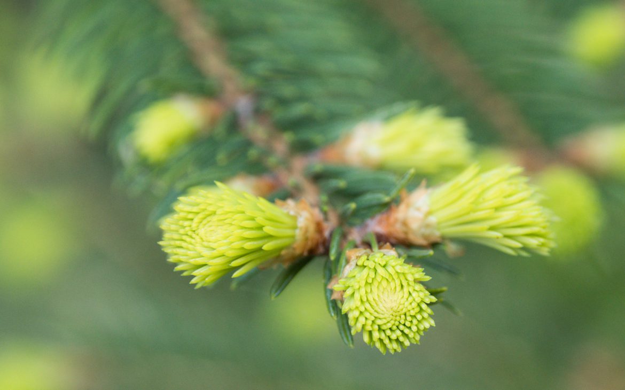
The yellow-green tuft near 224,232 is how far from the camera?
~12.8 centimetres
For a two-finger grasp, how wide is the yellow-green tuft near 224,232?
~1.5 centimetres
